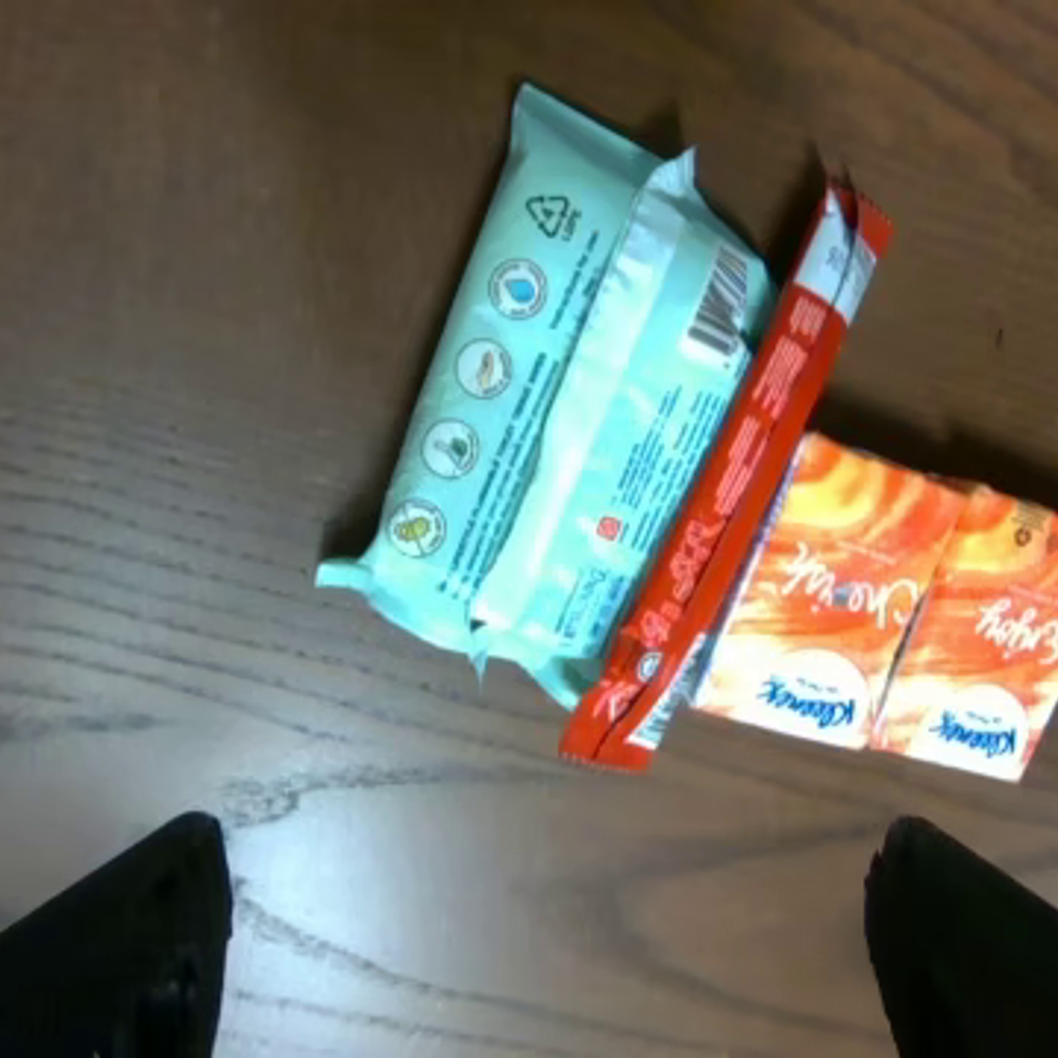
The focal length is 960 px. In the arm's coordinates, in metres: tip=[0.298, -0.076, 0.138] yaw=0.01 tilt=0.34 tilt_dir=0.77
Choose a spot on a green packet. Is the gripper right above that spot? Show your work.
Green packet: at (683, 304)
Spot straight below the gripper: (400, 562)
Offset right in the image ~ 0.065 m
Offset up in the image ~ 0.056 m
Image right, in the arm's axes = (cos(yaw), sin(yaw)) = (cos(0.01), sin(0.01)) = (1.000, 0.010)
Image up, in the arm's axes = (-sin(yaw), cos(yaw)) = (-0.010, 1.000)
Move = offset right * image right + offset up * image up = 0.065 * (1.000, 0.010) + 0.056 * (-0.010, 1.000) = (0.064, 0.057) m
Target = tip + move = (0.298, -0.076) + (0.064, 0.057) = (0.362, -0.019) m
Length of the move = sqrt(0.064**2 + 0.057**2) = 0.086 m
Lined up (within 0.02 m)? 0.086 >= 0.02, so no
